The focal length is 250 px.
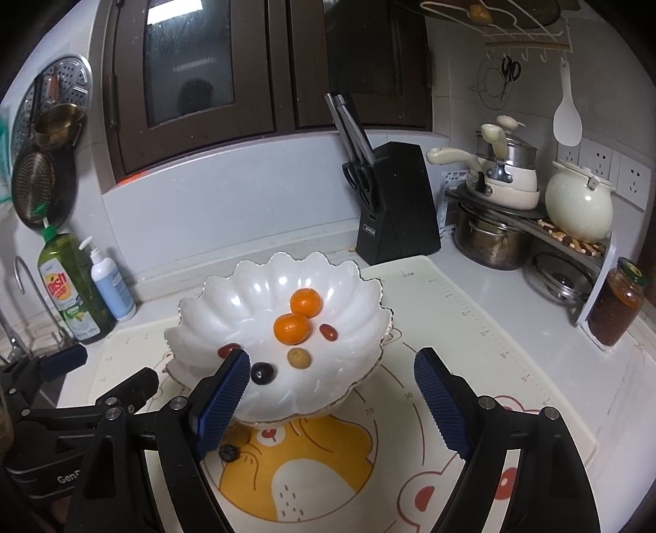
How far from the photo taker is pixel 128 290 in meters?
0.398

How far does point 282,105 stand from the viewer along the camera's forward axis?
41.7cm

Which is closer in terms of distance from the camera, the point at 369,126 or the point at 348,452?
the point at 348,452

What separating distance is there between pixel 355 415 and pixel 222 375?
0.676 ft

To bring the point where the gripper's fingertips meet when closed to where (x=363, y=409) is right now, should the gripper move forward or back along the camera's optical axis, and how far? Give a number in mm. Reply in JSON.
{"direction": "forward", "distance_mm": 126}

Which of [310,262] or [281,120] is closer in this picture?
[310,262]

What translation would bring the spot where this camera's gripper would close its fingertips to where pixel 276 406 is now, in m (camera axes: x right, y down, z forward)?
(-0.062, 0.102, 0.126)

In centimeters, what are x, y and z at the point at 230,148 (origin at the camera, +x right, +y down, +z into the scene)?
(-18.4, -24.3, 38.9)

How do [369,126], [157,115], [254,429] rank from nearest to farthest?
[254,429] → [157,115] → [369,126]

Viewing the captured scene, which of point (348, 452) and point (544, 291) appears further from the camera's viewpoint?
point (544, 291)

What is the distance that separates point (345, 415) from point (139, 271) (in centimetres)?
48.5

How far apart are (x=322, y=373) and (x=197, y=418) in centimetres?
23.6

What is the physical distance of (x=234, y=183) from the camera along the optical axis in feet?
1.365

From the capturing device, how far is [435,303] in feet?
1.278

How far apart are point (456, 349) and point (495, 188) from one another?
320 millimetres

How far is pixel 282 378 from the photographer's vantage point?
0.944ft

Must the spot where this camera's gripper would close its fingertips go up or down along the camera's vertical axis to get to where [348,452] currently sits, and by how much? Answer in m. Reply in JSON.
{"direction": "down", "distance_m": 0.136}

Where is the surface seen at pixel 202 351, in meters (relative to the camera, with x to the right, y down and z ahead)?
(-0.174, 0.094, 0.301)

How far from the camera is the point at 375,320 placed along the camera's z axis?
0.998 ft

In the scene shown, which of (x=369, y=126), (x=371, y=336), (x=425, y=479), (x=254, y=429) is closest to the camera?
(x=425, y=479)

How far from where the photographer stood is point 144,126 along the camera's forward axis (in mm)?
330

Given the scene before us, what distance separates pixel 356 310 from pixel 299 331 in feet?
0.280

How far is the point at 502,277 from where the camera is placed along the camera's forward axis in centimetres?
43.8

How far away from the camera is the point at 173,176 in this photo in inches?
14.29

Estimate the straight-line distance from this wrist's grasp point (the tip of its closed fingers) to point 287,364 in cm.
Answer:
19.7

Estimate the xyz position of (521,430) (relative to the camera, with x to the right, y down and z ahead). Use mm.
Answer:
(65, 51, 57)

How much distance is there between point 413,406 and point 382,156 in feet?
1.206
